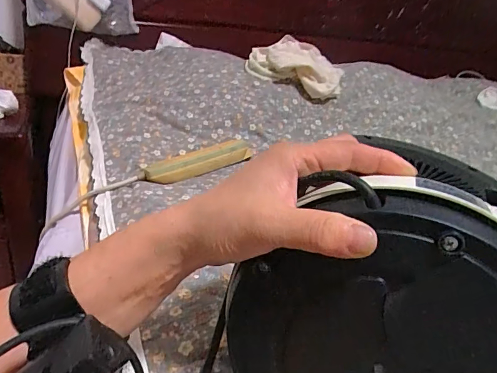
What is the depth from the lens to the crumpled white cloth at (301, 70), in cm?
85.7
